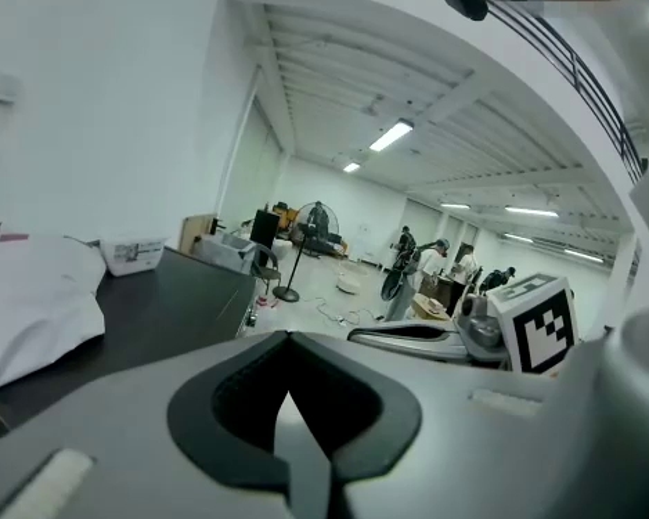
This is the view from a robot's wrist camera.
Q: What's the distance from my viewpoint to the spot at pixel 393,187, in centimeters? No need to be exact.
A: About 488 cm from the camera.
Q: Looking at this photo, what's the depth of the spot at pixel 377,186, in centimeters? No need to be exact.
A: The camera is 498 cm from the spot at pixel 377,186.
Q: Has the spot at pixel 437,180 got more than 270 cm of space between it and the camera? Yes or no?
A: yes
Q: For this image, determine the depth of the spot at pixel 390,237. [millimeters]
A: 5207 mm.
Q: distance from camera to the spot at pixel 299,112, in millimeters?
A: The camera is 3101 mm from the spot at pixel 299,112.
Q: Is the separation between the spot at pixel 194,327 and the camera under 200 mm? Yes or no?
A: no
